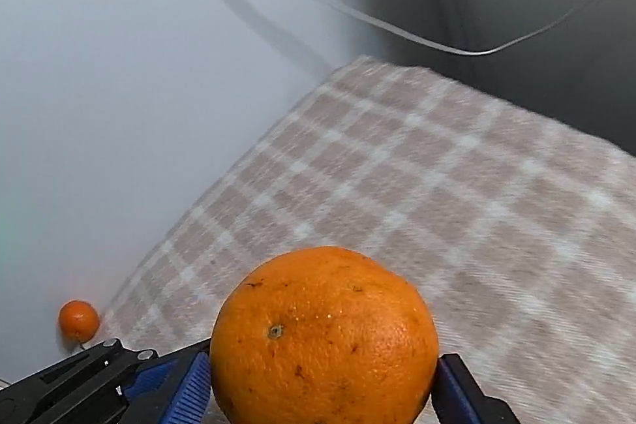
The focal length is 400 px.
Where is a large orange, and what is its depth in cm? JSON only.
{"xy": [322, 350], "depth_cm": 10.1}
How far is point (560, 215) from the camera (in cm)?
19.2
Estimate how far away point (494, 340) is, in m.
0.18
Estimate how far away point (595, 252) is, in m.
0.17
